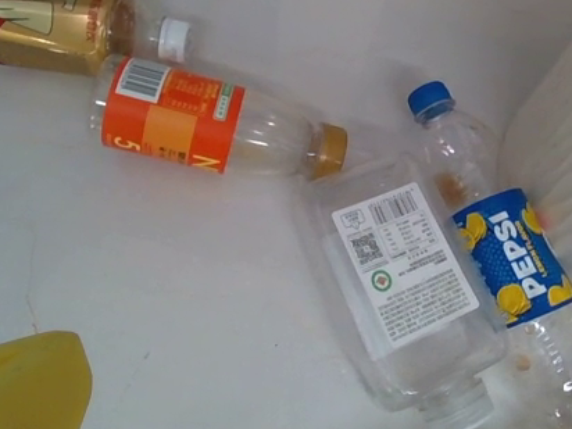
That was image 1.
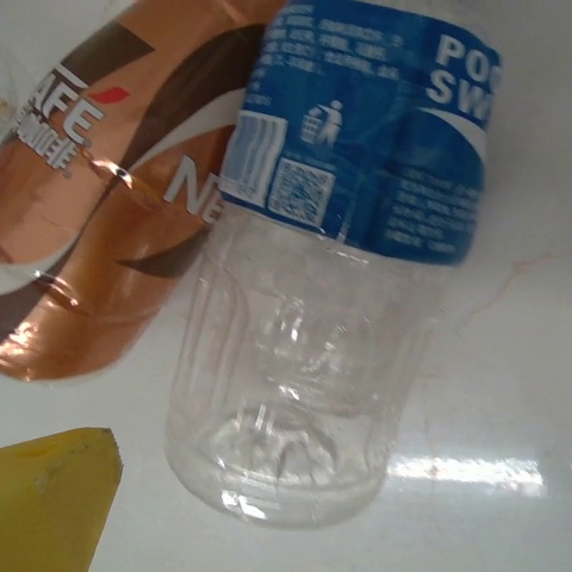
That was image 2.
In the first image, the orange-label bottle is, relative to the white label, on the left.
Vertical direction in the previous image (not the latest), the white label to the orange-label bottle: up.
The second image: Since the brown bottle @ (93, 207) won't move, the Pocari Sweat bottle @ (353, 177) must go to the left in the image to meet it.
